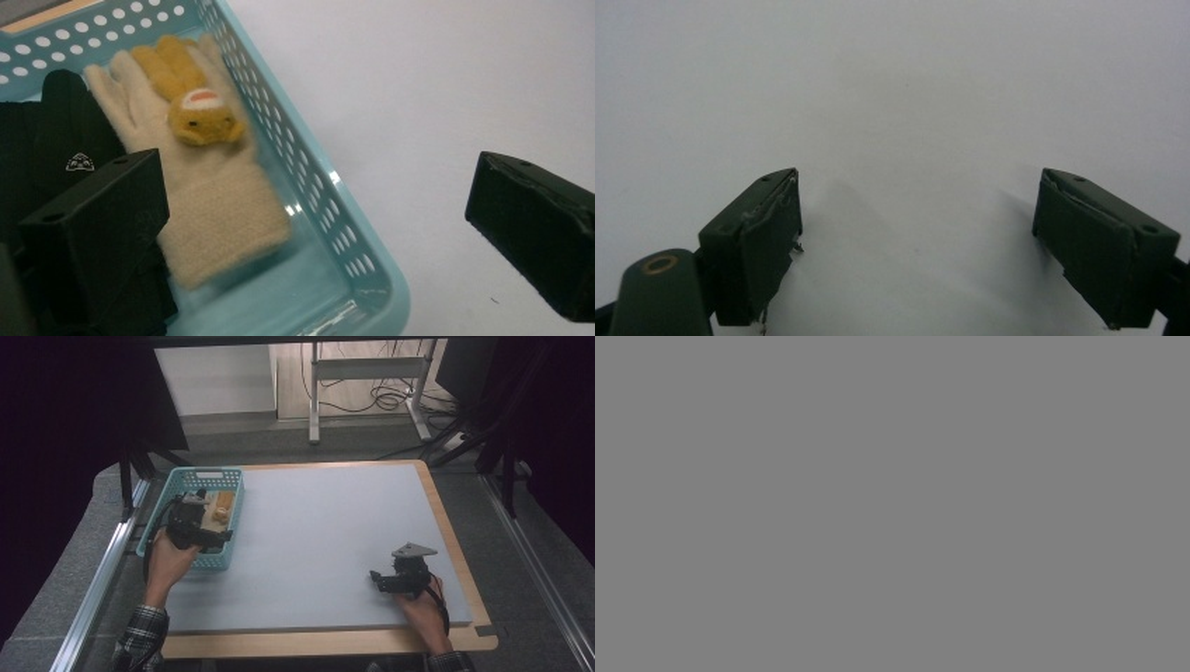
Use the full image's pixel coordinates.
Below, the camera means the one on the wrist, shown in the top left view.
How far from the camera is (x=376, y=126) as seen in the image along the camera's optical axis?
9.57 inches

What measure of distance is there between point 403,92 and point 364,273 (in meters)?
0.166

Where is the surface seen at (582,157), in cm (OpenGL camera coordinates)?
(22.1, 0.8, -23.2)

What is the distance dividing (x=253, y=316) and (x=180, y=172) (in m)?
0.099

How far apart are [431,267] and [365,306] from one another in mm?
76

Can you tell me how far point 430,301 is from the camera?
19.3 cm

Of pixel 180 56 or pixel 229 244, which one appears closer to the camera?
pixel 229 244

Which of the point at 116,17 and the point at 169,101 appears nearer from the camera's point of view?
the point at 169,101

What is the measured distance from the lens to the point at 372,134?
0.240 metres

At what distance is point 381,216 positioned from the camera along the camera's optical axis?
21.5cm

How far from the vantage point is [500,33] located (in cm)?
27.9

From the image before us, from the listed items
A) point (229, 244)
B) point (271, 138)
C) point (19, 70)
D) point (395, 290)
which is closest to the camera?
point (395, 290)

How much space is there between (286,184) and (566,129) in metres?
0.227

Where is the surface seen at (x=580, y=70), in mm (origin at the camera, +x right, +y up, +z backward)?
(246, 84, -261)

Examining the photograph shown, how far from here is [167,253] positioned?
172 millimetres

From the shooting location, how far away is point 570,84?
0.840ft

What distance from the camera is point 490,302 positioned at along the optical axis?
19.3cm
